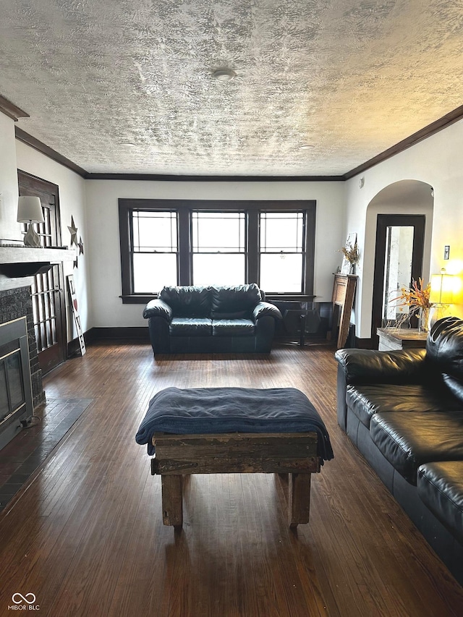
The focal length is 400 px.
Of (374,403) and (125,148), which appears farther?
(125,148)

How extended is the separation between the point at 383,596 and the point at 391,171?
4645 millimetres

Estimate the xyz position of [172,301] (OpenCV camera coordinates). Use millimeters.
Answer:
(-973, -119, 6570)

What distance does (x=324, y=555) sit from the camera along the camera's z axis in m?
1.94

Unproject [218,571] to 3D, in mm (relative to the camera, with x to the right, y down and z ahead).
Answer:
(-62, 1215, 1842)

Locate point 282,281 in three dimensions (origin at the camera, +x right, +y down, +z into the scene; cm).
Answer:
(92, -50, 719)

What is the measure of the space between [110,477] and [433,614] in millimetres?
1922

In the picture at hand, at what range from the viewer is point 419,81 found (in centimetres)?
294

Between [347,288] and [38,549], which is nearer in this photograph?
[38,549]

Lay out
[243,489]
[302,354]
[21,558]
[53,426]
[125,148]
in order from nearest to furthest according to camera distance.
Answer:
1. [21,558]
2. [243,489]
3. [53,426]
4. [125,148]
5. [302,354]

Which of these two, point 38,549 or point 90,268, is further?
point 90,268

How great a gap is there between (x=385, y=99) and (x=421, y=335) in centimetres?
222

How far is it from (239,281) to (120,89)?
4.39 metres

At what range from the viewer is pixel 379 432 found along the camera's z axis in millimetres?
2402

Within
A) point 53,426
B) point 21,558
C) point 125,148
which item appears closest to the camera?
point 21,558

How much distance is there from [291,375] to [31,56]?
3.99 metres

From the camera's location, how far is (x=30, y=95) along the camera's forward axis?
10.7 ft

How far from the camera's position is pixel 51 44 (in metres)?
2.44

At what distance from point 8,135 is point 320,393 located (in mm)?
3958

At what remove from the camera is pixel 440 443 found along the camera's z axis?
2.11 m

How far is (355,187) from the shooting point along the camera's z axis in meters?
6.33

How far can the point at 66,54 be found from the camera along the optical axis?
2564mm

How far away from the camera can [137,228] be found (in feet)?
22.9
